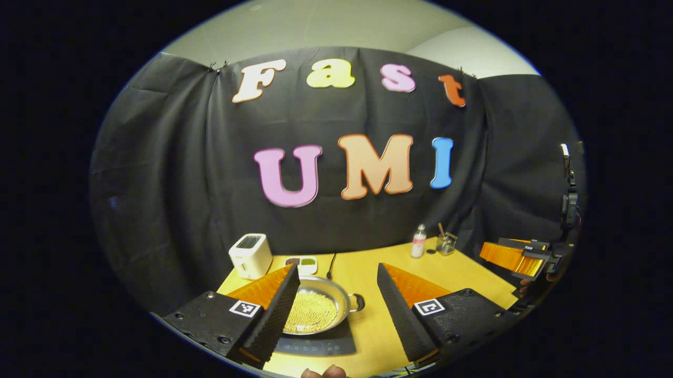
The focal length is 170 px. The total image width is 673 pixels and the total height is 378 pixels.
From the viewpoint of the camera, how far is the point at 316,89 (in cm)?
62.0

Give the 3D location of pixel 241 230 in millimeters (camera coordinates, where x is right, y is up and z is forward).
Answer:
(-484, -212, 740)

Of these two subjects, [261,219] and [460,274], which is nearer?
[460,274]

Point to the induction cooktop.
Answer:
[315, 345]

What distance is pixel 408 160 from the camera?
707mm

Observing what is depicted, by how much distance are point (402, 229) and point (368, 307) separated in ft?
1.617

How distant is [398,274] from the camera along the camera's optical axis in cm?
11.3

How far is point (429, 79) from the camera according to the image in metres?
0.620

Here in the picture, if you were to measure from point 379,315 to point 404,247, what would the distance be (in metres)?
0.488

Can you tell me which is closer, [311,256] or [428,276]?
[428,276]

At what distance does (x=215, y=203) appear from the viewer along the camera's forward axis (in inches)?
27.35

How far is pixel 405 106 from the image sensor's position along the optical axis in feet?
2.151

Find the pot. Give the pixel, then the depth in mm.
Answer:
[314, 312], 367 mm

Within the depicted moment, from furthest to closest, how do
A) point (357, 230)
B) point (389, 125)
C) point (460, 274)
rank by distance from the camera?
point (357, 230)
point (389, 125)
point (460, 274)

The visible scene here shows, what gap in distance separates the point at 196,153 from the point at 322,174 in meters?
0.664

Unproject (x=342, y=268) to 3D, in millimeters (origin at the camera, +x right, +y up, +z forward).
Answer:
(23, -366, 669)

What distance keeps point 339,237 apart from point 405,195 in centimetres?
38.7

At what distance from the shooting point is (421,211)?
30.77 inches

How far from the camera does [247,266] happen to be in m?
0.530
